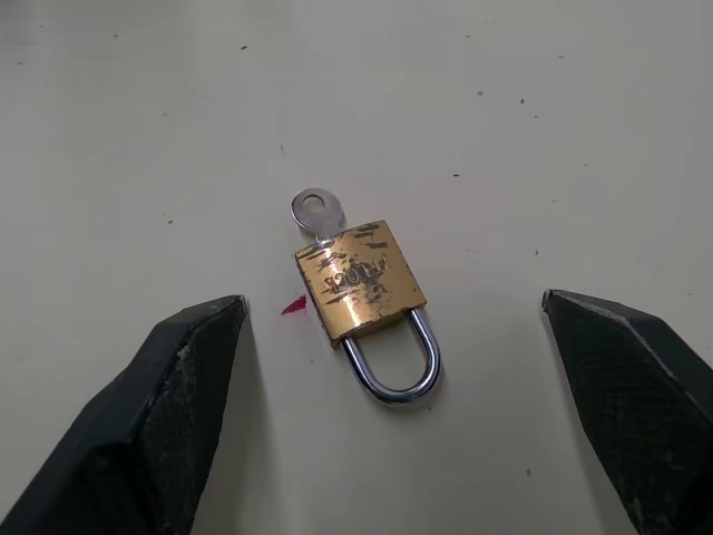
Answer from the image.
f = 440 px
For my depth test, please say which of point (574, 497) and point (236, 220) is the farther object. Return JSON. Answer: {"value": "point (236, 220)"}
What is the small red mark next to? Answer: The red mark is on the white surface next to the body of the padlock.
What's nearer the camera in this picture, point (196, 463) or the key seen at (314, 210)? Return JSON. Answer: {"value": "point (196, 463)"}
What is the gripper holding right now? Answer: Nothing, its jaws are open.
I want to know how far the brass padlock seen at (359, 280) is from the camera. Answer in centimeters. Return JSON. Answer: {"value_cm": 9.9}
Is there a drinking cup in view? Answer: No, there isn't.
Which sits closer to the camera, point (203, 309) or point (423, 207), in this frame? Return JSON. Answer: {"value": "point (203, 309)"}
